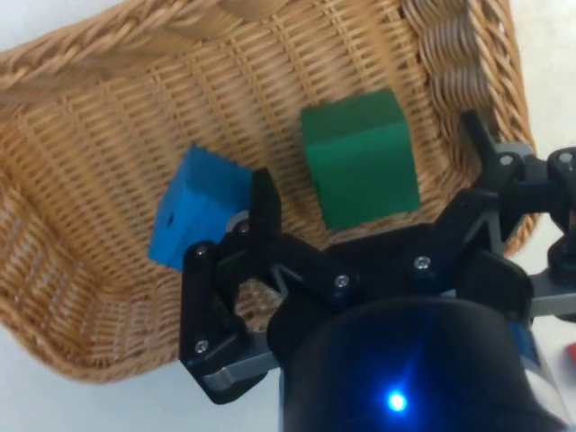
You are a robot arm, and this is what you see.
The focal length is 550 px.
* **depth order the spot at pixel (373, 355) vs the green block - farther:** The green block
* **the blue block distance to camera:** 11 inches
